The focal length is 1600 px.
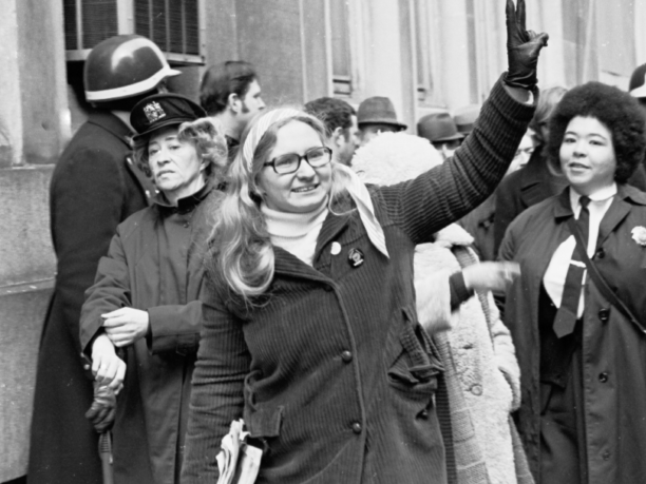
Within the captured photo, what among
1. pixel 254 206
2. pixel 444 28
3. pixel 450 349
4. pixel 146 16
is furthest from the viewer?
pixel 444 28

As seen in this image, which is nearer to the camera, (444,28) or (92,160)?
(92,160)

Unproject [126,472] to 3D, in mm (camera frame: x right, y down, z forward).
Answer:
(-666, 783, 5422)

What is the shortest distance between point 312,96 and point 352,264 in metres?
5.26

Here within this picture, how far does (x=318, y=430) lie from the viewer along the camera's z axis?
4075 mm

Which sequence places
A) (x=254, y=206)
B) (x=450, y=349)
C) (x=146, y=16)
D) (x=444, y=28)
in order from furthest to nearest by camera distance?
1. (x=444, y=28)
2. (x=146, y=16)
3. (x=450, y=349)
4. (x=254, y=206)

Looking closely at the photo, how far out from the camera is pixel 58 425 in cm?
576

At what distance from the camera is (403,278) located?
420cm

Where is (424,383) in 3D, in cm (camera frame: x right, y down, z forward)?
(26, 37, 414)

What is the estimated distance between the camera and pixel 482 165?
4.13m

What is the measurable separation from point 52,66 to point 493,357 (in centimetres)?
243

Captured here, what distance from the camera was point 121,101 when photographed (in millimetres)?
5851

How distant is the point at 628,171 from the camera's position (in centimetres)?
585

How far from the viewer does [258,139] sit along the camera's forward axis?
4198 millimetres

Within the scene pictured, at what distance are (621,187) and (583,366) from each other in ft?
2.31

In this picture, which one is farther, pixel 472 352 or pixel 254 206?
pixel 472 352

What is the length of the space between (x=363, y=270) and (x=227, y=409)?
54 centimetres

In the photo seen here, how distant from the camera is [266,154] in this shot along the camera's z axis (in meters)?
4.18

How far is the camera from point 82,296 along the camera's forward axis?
5.56m

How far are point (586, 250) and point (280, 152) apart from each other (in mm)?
1869

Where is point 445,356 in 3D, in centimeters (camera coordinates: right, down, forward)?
(38, 36, 497)

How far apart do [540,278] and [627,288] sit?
322 millimetres

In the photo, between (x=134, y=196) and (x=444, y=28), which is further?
(x=444, y=28)
